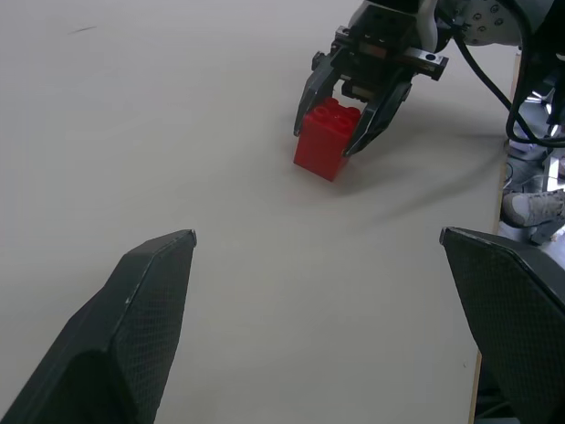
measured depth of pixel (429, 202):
253 millimeters
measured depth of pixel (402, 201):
250 millimeters
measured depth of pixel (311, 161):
245 millimeters
